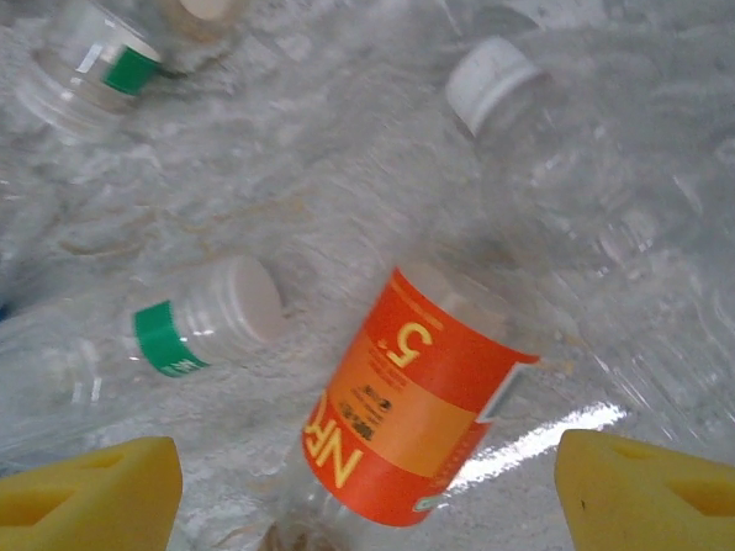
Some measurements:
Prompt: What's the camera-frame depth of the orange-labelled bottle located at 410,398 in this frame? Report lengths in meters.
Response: 0.148

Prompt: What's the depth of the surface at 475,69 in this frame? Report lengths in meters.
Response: 0.164

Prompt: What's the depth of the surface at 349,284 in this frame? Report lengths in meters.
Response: 0.215

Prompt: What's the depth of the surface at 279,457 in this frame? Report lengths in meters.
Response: 0.229

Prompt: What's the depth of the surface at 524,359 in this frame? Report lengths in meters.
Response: 0.147

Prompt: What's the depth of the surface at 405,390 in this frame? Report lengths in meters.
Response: 0.148

